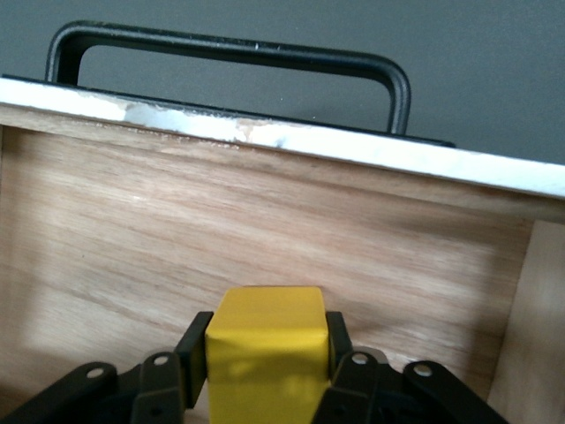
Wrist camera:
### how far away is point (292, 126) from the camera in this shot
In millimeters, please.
Depth: 110 millimeters.

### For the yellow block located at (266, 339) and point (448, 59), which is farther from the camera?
Point (448, 59) is deeper.

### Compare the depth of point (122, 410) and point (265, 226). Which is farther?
Point (265, 226) is further.

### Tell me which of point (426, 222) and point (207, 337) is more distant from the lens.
Point (426, 222), by depth.

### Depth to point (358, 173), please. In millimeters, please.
Around 125 millimeters.

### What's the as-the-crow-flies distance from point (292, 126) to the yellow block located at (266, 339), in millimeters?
Roughly 78 millimeters.

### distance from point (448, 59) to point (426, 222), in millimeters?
About 155 millimeters apart.

